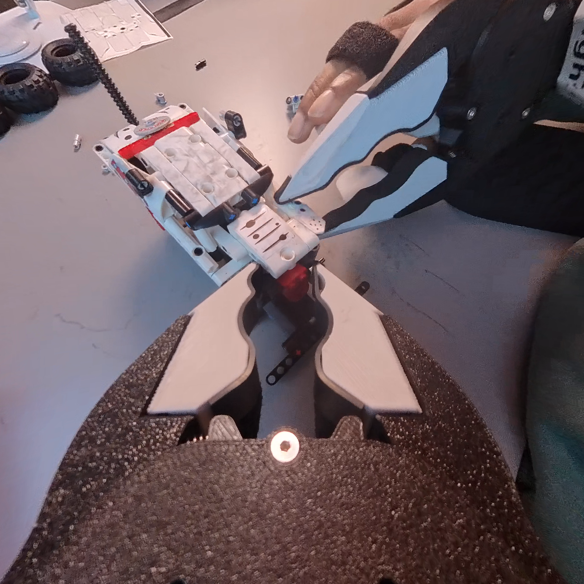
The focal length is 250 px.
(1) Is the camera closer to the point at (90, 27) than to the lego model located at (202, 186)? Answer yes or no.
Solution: no
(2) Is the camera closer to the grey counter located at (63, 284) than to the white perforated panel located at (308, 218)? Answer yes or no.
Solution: no
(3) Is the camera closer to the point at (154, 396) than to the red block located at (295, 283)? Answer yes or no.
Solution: yes
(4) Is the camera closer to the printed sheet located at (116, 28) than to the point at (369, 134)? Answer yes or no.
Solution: no
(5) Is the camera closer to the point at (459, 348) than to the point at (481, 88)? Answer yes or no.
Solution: no
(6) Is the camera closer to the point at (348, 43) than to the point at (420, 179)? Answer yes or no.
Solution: yes
